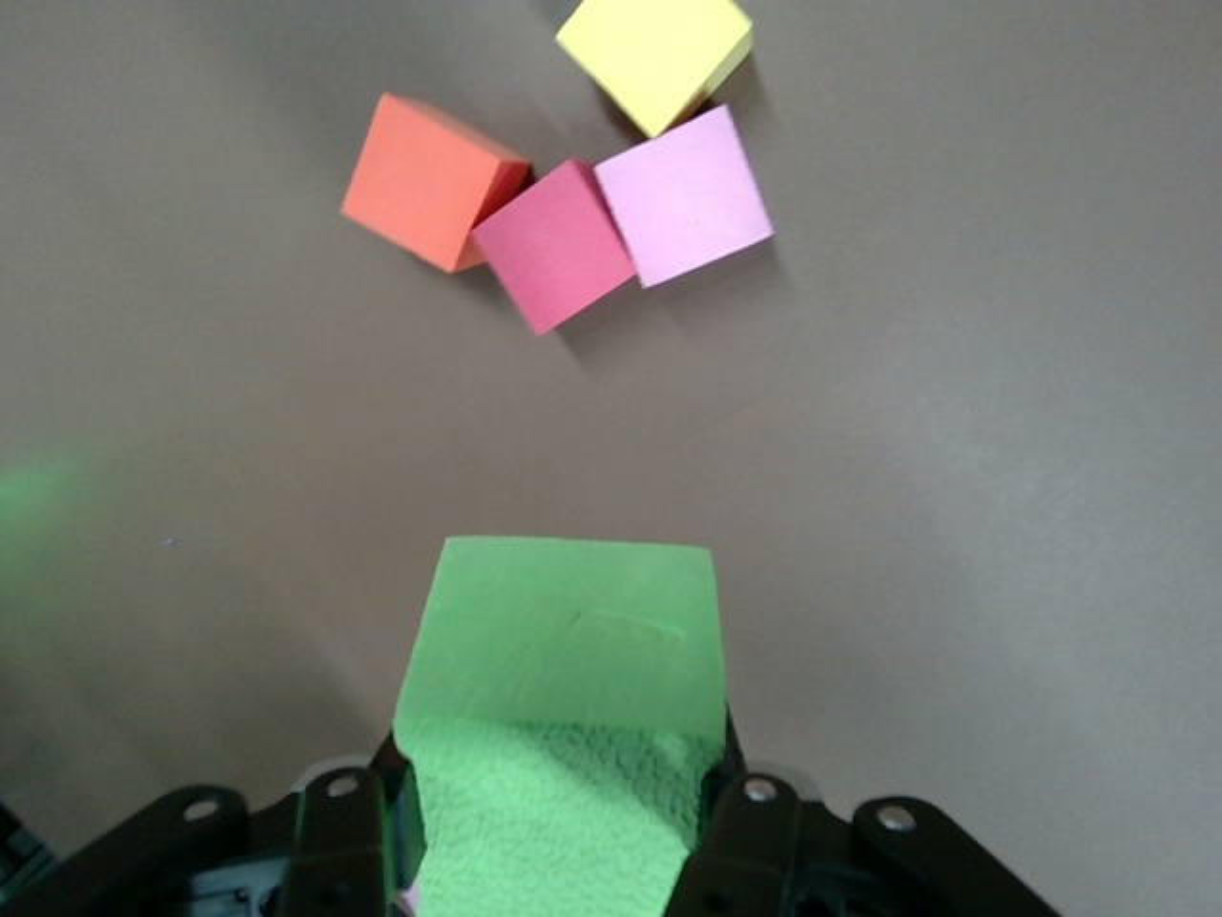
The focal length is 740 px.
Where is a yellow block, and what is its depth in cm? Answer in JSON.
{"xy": [659, 56], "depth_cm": 31.1}
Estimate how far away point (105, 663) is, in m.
0.56
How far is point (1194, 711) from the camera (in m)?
0.44
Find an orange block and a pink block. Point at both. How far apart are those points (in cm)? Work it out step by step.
Orange block: at (430, 176), depth ≈ 34.5 cm
Pink block: at (558, 256), depth ≈ 34.9 cm
Difference across the image ≈ 7.0 cm
Depth difference = 34.9 − 34.5 = 0.4 cm
Distance = √(difference across the image² + depth difference²) = √(7.0² + 0.4²) = 7.0 cm
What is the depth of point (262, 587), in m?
0.52
